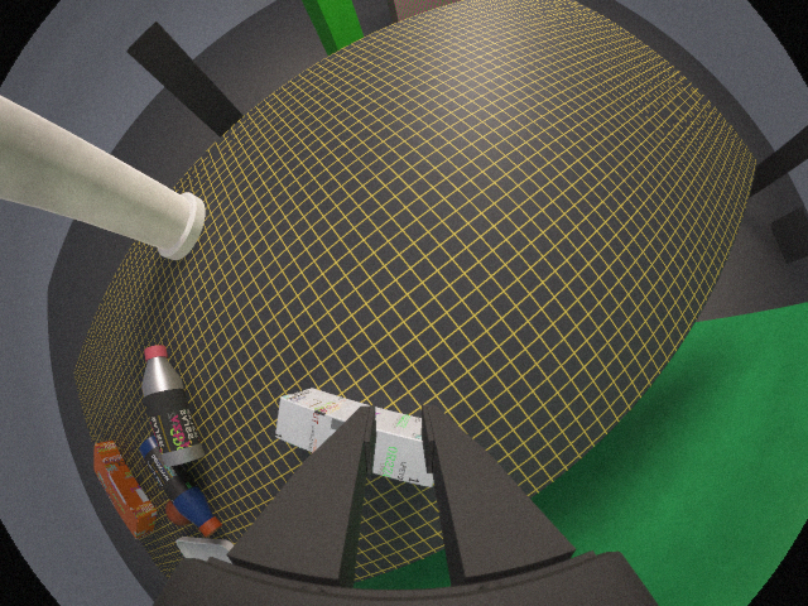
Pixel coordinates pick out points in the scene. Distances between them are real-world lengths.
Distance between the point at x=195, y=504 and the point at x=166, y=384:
15 cm
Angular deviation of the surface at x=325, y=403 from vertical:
0 deg
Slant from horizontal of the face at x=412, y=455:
0 deg
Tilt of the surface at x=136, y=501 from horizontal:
89 deg
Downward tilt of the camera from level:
78 deg
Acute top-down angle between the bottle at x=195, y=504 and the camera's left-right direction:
41 deg
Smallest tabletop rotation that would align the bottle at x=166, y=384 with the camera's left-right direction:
68 deg
